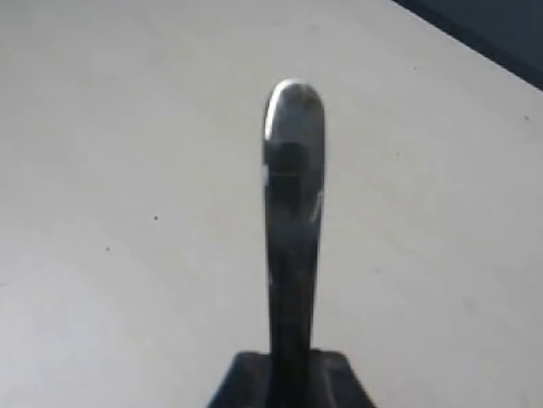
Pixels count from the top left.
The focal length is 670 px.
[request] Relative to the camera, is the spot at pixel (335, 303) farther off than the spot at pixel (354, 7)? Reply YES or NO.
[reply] NO
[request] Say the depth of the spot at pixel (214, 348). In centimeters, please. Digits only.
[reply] 32.9
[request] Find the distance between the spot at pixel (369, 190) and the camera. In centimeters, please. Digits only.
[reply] 42.0
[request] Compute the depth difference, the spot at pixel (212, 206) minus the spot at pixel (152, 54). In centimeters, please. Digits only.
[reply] -11.2
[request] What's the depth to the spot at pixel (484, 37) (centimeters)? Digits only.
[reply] 85.3
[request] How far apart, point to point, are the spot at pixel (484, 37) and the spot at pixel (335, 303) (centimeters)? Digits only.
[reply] 61.0
